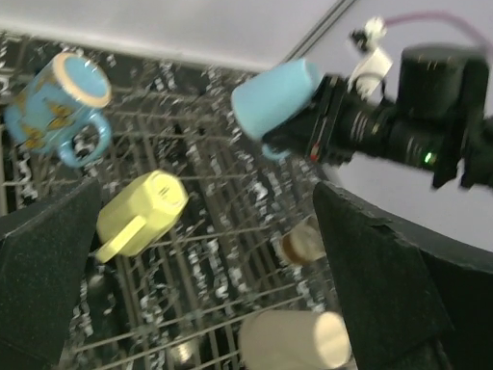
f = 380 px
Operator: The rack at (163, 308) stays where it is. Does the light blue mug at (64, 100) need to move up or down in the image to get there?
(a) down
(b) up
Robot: a
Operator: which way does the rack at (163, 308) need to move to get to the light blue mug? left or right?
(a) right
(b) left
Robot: b
